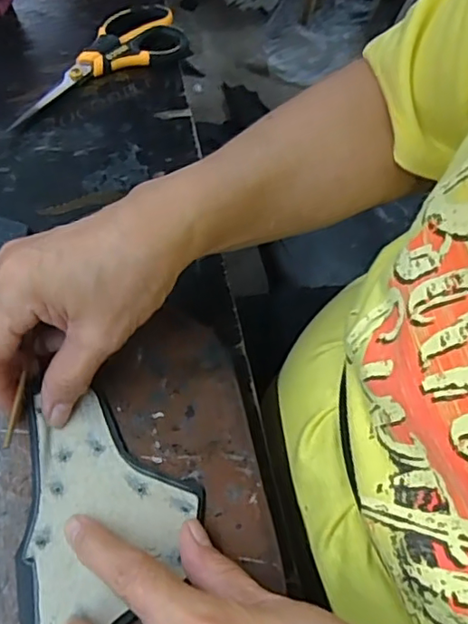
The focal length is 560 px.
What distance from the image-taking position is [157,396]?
0.986 ft

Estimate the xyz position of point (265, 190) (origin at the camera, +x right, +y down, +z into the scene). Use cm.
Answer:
(1.3, -6.4, 30.1)

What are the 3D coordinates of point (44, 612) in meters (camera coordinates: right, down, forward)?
(-0.084, 0.132, 0.232)

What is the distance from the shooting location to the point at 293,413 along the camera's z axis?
35.5cm

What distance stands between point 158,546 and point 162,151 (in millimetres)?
290

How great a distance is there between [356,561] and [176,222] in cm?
19.6

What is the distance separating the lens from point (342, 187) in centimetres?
33.4

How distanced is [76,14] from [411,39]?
0.354 meters

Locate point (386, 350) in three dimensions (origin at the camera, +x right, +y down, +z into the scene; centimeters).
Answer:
(6.5, 1.7, 27.7)

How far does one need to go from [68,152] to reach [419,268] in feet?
0.924

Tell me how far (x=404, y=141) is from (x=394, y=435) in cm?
16.6

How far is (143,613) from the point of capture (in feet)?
0.686

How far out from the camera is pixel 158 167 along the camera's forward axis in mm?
420

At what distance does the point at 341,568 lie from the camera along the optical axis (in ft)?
1.013

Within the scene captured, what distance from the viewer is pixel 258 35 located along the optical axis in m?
1.617

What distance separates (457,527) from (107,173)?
311mm

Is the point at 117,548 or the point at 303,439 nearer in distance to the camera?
the point at 117,548

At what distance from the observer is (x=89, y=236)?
0.796 ft

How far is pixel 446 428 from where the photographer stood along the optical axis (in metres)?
0.239
